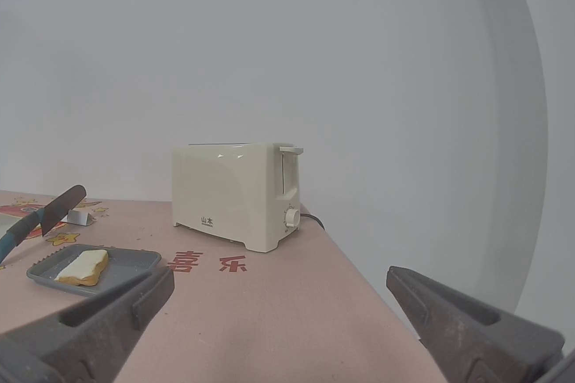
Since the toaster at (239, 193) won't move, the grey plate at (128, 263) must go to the right in the image to meet it.
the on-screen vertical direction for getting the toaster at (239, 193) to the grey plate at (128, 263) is down
